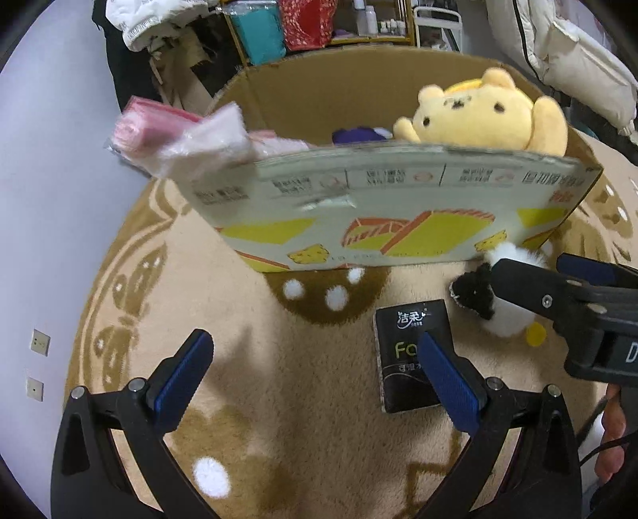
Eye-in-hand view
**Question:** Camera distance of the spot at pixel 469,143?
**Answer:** About 102 mm

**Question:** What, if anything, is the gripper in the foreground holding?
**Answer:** The gripper in the foreground is not holding anything.

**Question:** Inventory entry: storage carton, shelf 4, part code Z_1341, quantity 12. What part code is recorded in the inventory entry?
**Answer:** Z_1341

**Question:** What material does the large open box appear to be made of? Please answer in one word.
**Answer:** Cardboard

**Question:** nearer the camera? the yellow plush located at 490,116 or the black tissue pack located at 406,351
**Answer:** The yellow plush

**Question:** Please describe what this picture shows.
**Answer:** A robotic gripper is positioned over a patterned brown and beige cloth on which rest an open box containing a soft toy, a small black packet and a black-and-white fluffy item.

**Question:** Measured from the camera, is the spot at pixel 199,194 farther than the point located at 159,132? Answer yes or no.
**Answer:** Yes

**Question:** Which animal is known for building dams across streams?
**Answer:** The beaver

